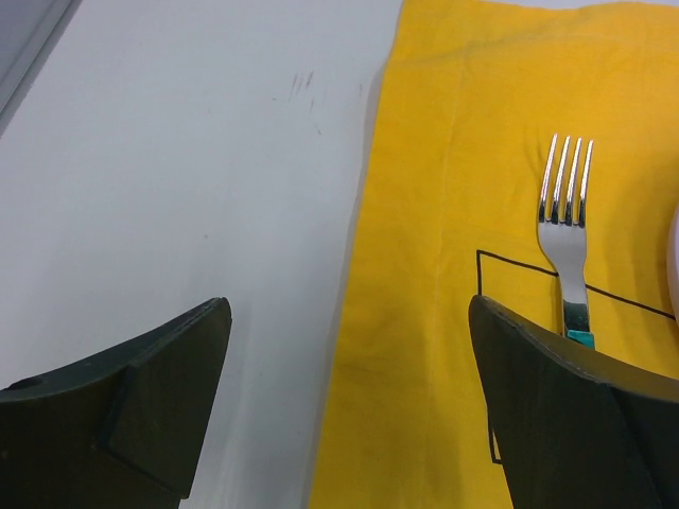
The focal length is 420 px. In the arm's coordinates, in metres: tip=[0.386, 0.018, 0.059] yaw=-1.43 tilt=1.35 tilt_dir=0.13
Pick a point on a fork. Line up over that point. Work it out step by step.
Fork: pixel (562, 235)
Spot straight below the gripper: (346, 339)
Gap right in the picture ≈ 0.107 m
Gap up in the picture ≈ 0.051 m
Picture right, in the arm's axes = (cos(yaw), sin(yaw)) = (cos(-1.43), sin(-1.43)) = (0.140, -0.990)
Picture up, in the arm's axes = (-sin(yaw), cos(yaw)) = (0.990, 0.140)
Move = gap right × picture right + gap up × picture up = 0.107 × (0.140, -0.990) + 0.051 × (0.990, 0.140) = (0.065, -0.099) m
Target = tip + move = (0.386, 0.018) + (0.065, -0.099) = (0.451, -0.081) m
Length of the move = √(0.065² + (-0.099)²) = 0.118 m
Lined up already (within 0.02 m)? 0.118 ≥ 0.02, so no
